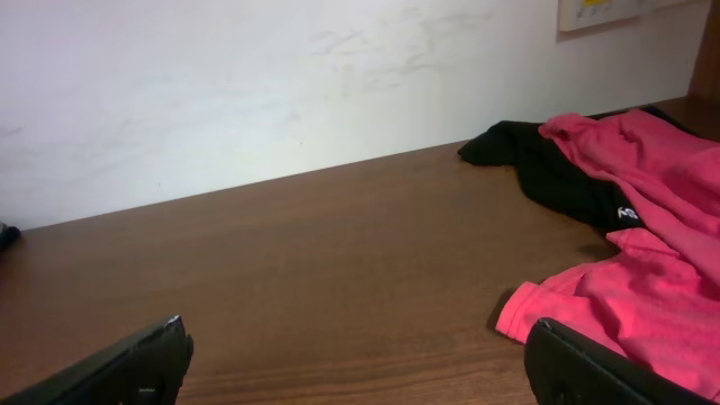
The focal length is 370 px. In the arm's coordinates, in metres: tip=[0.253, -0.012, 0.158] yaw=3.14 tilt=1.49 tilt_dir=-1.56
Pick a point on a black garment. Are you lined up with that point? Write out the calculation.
Black garment: at (588, 198)
Spot straight below the gripper: below the image
Error right in the image ≈ 0.213 m
Error up in the image ≈ 0.263 m
Image right, in the arm's axes = (cos(yaw), sin(yaw)) = (cos(3.14), sin(3.14)) = (-1.000, 0.002)
Image up, in the arm's axes = (-sin(yaw), cos(yaw)) = (-0.002, -1.000)
Move = error right · image right + error up · image up = 0.213 · (-1.000, 0.002) + 0.263 · (-0.002, -1.000) = (-0.214, -0.263) m
Goal = tip + move = (0.253, -0.012) + (-0.214, -0.263) = (0.039, -0.275) m
Distance to move = √((-0.214)² + (-0.263)²) = 0.339 m
Lined up (within 0.02 m)? 0.339 ≥ 0.02, so no
